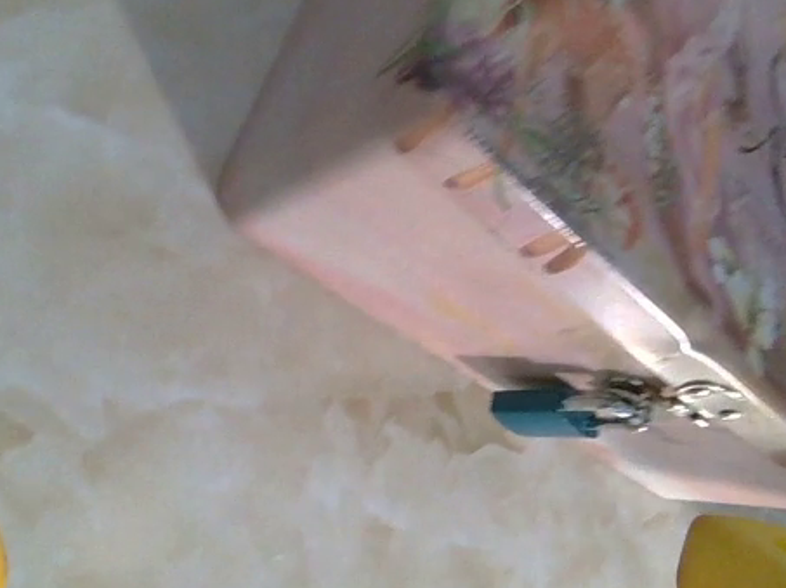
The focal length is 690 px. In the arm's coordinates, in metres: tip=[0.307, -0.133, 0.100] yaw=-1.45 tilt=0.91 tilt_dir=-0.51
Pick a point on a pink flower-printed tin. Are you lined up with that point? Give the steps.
Pink flower-printed tin: at (573, 122)
Where the gripper would land if lowered vertically: (120, 509)
Error right in the picture ≈ 0.055 m
Error up in the picture ≈ 0.079 m
Picture right, in the arm's axes = (cos(yaw), sin(yaw)) = (cos(-1.45), sin(-1.45)) = (0.121, -0.993)
Picture up, in the arm's axes = (-sin(yaw), cos(yaw)) = (0.993, 0.121)
Move = error right * picture right + error up * picture up = 0.055 * (0.121, -0.993) + 0.079 * (0.993, 0.121) = (0.085, -0.045) m
New position = tip + move = (0.307, -0.133) + (0.085, -0.045) = (0.392, -0.178) m
Length of the move = sqrt(0.085^2 + (-0.045)^2) = 0.096 m
Lined up (within 0.02 m)? 0.096 >= 0.02, so no
